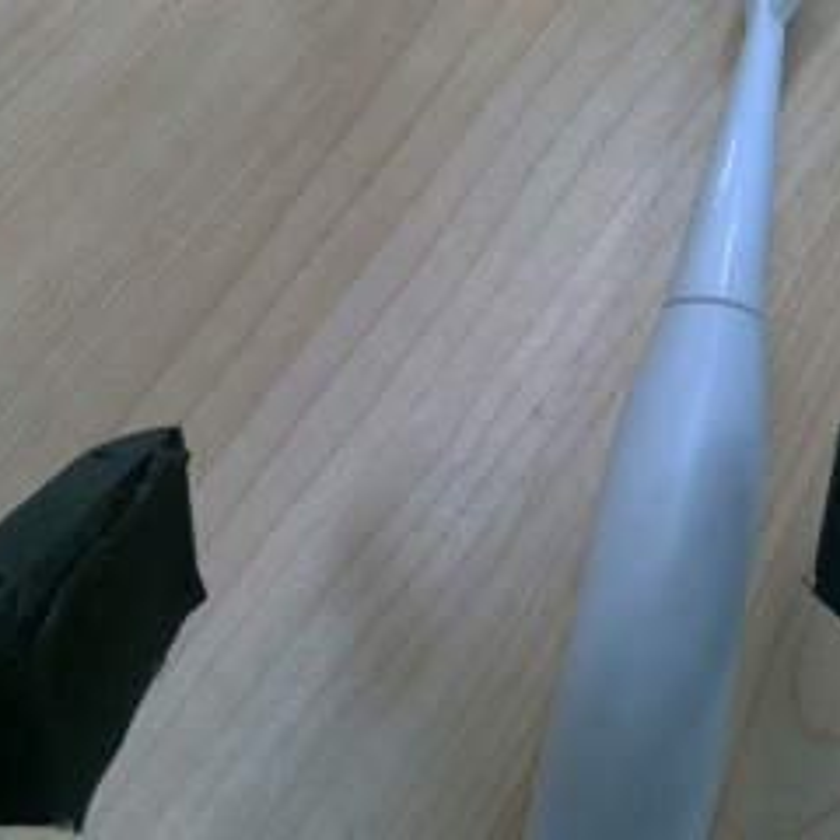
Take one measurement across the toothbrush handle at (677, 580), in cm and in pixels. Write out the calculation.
Actual size ≈ 2.3 cm
Edges: (591, 561), (744, 596)
Size in the image = √((744 − 591)² + (596 − 561)²) = 157 px
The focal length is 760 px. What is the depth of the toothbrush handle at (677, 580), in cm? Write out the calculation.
Distance from the camera = focal length × actual size ÷ size in the image = 760 × 2.3 ÷ 157 = 11.1 cm
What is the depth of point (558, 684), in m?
0.117
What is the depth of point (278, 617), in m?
0.139
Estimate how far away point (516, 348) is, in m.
0.143
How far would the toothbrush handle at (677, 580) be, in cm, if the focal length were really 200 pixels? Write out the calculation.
Distance from the camera = focal length × actual size ÷ size in the image = 200 × 2.3 ÷ 157 = 2.9 cm
